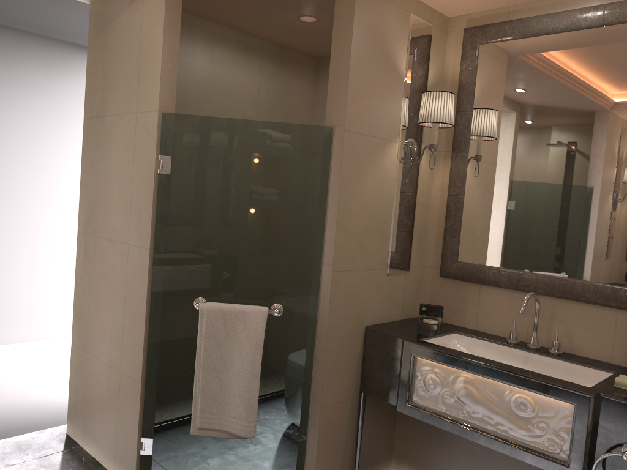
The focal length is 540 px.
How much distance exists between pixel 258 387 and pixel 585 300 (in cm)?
151

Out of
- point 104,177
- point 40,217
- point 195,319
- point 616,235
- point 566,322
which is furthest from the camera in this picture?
point 195,319

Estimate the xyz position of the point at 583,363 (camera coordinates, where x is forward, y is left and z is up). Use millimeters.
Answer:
(2324, -1154, -549)

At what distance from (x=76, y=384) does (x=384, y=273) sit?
6.00 feet

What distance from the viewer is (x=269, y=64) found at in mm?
3701

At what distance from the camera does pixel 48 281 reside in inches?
191

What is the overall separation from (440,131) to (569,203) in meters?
0.80

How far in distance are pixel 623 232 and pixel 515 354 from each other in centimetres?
72

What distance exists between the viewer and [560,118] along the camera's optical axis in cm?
251

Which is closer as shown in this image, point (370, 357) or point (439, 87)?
point (370, 357)

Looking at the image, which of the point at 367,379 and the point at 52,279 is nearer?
the point at 367,379

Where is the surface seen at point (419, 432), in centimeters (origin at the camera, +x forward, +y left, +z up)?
(287, -56, -105)

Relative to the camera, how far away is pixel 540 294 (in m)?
2.55

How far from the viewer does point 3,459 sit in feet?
9.10

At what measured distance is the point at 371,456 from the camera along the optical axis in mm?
2850

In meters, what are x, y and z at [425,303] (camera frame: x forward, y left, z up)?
(2.86, -0.59, -0.36)

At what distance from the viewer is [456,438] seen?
8.93ft

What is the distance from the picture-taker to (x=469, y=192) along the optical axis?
2.82 meters

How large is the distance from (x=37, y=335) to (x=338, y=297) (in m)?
3.52

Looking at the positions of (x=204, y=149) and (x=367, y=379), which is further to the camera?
(x=204, y=149)

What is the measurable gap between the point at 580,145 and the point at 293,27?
182 cm

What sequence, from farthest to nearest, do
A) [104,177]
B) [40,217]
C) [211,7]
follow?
[40,217], [211,7], [104,177]

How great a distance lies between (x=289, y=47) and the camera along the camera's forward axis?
12.4ft
